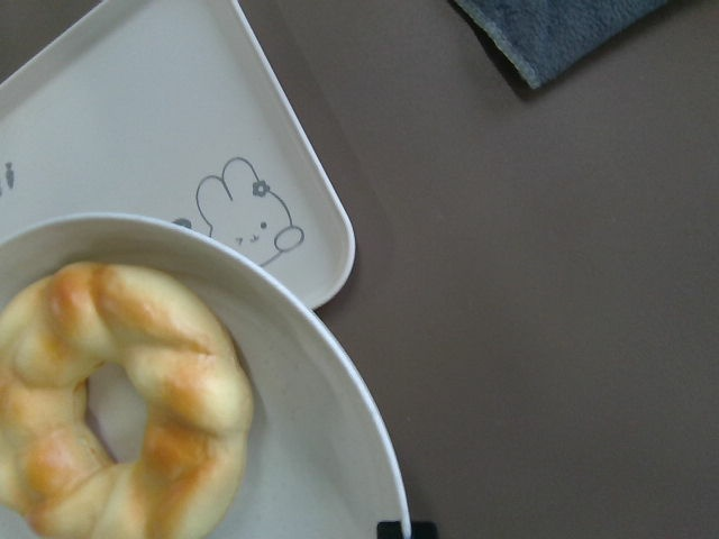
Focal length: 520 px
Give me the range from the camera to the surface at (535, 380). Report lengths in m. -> 0.258 m
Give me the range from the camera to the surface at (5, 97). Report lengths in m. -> 0.334 m
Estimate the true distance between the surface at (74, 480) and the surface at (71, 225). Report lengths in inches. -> 3.3 in
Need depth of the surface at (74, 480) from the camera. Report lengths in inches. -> 6.7 in
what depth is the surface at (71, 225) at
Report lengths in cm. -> 16.0 cm
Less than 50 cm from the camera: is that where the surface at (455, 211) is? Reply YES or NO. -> YES
